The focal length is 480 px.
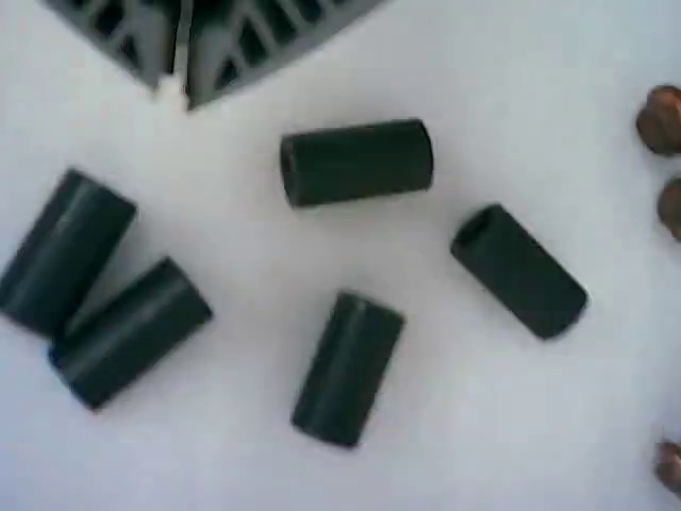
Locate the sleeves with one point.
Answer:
[356,160]

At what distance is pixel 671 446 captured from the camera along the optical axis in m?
0.226
